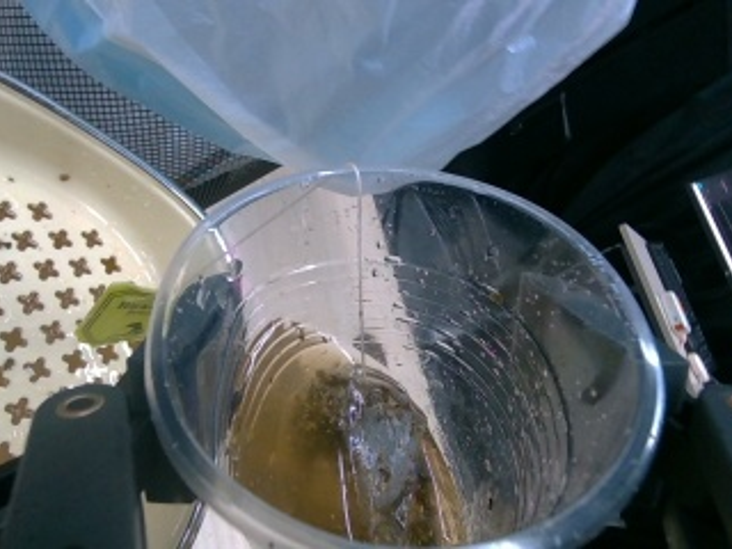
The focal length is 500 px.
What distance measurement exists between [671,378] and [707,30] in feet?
5.676

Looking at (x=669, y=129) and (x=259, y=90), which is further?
(x=669, y=129)

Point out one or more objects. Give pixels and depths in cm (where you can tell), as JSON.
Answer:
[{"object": "cup", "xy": [401, 284], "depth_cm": 15.1}, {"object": "wet tea bag", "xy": [367, 447]}]

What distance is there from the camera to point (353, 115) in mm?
155

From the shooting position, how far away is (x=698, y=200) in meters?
1.551

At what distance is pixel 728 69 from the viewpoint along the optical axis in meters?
1.641

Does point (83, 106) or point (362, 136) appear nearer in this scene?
point (362, 136)

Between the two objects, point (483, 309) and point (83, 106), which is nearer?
point (483, 309)

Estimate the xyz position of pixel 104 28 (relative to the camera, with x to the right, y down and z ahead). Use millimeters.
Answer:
(-80, -75, 146)

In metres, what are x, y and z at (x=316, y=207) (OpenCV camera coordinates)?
(-0.013, -0.018, 0.129)

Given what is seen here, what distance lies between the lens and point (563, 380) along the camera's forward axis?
0.105 meters

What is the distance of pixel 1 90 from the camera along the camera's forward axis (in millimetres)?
137

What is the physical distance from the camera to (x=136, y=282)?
0.178 m

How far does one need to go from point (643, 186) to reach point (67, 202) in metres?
1.982

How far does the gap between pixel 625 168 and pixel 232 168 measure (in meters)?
1.923

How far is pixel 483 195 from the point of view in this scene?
0.120 metres

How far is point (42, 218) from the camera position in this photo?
6.19 inches

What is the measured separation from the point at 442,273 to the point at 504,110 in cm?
8.2
